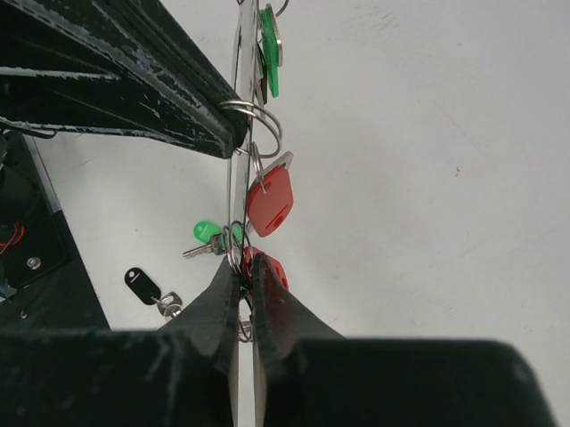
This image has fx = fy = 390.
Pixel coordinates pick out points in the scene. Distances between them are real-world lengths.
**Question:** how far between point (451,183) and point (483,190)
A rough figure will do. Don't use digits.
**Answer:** three centimetres

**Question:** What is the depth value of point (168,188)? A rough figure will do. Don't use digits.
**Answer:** forty-three centimetres

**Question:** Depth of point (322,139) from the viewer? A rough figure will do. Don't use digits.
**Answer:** forty-five centimetres

